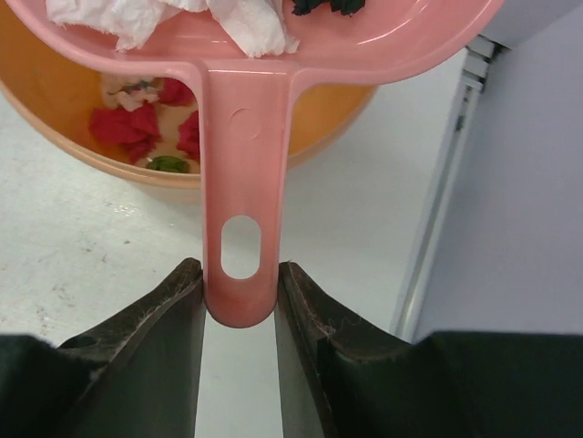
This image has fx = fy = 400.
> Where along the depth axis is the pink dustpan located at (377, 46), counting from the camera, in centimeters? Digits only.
12.8
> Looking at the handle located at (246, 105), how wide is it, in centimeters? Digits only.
2.5
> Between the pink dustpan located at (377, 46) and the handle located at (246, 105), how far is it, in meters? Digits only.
0.050
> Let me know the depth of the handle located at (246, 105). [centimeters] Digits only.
11.6
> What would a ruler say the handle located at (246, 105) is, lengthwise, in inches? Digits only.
3.3
